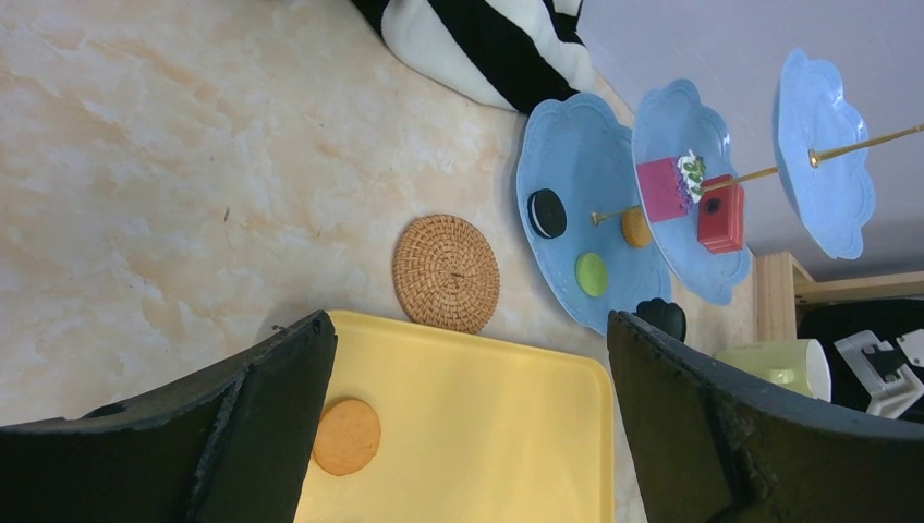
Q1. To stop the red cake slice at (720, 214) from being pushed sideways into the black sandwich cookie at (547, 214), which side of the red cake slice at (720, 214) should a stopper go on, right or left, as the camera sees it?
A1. left

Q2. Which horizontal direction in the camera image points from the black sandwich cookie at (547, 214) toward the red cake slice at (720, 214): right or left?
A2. right

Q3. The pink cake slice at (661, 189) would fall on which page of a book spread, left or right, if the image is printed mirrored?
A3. left

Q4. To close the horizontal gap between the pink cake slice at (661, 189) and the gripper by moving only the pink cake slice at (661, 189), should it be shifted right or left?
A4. left

